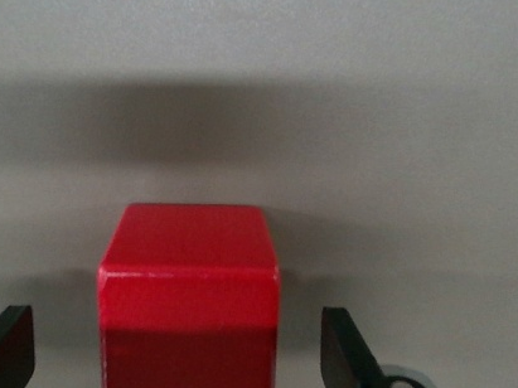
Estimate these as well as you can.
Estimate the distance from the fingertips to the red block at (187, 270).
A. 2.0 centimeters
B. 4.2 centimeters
B.
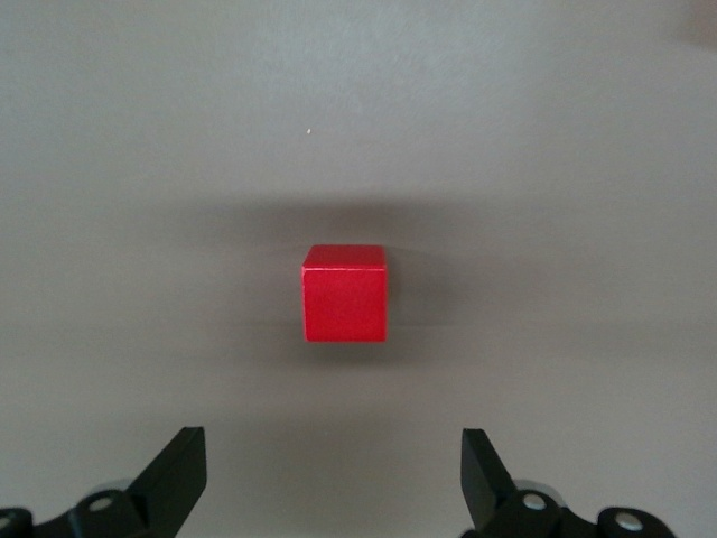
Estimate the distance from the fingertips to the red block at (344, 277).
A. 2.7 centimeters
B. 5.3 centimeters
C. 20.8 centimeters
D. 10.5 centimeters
D.
